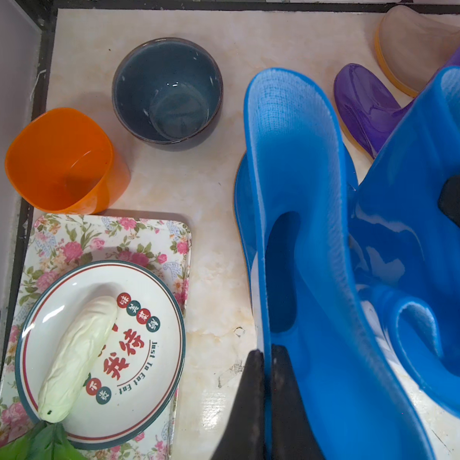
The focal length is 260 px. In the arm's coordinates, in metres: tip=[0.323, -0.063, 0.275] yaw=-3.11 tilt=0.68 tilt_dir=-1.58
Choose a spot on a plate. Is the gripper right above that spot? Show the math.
Plate: at (130, 384)
Where the gripper would land: (256, 303)
Offset right in the image: about -0.159 m
Offset up in the image: about -0.089 m
Image right, in the arm's axes = (cos(yaw), sin(yaw)) = (cos(-3.11), sin(-3.11)) = (-1.000, -0.032)
Image up, in the arm's axes = (-sin(yaw), cos(yaw)) = (0.032, -1.000)
Move = offset right * image right + offset up * image up = -0.159 * (-1.000, -0.032) + (-0.089) * (0.032, -1.000) = (0.156, 0.094) m
Goal = tip + move = (0.323, -0.063) + (0.156, 0.094) = (0.479, 0.031) m
Length of the move = sqrt(0.156^2 + 0.094^2) = 0.182 m
Lined up (within 0.02 m)? 0.182 >= 0.02, so no
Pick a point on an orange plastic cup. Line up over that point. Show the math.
Orange plastic cup: at (66, 170)
Where the gripper would land: (256, 303)
Offset right in the image: about -0.270 m
Offset up in the image: about 0.175 m
Image right, in the arm's axes = (cos(yaw), sin(yaw)) = (cos(-3.11), sin(-3.11)) = (-1.000, -0.032)
Image up, in the arm's axes = (-sin(yaw), cos(yaw)) = (0.032, -1.000)
Move = offset right * image right + offset up * image up = -0.270 * (-1.000, -0.032) + 0.175 * (0.032, -1.000) = (0.276, -0.166) m
Goal = tip + move = (0.323, -0.063) + (0.276, -0.166) = (0.599, -0.229) m
Length of the move = sqrt(0.276^2 + (-0.166)^2) = 0.322 m
Lined up before moving (within 0.02 m)? 0.322 >= 0.02, so no
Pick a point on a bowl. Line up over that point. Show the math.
Bowl: at (166, 83)
Where the gripper would land: (256, 303)
Offset right in the image: about -0.131 m
Offset up in the image: about 0.291 m
Image right, in the arm's axes = (cos(yaw), sin(yaw)) = (cos(-3.11), sin(-3.11)) = (-1.000, -0.032)
Image up, in the arm's axes = (-sin(yaw), cos(yaw)) = (0.032, -1.000)
Move = offset right * image right + offset up * image up = -0.131 * (-1.000, -0.032) + 0.291 * (0.032, -1.000) = (0.140, -0.287) m
Goal = tip + move = (0.323, -0.063) + (0.140, -0.287) = (0.463, -0.350) m
Length of the move = sqrt(0.140^2 + (-0.287)^2) = 0.319 m
Lined up before moving (within 0.02 m)? 0.319 >= 0.02, so no
